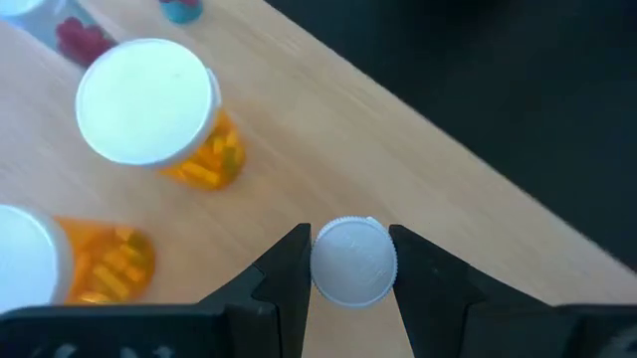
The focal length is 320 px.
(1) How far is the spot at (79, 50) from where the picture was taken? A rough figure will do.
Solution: Approximately 15 centimetres.
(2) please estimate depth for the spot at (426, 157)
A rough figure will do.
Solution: Approximately 17 centimetres.
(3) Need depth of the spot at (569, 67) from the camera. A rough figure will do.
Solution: Approximately 21 centimetres.
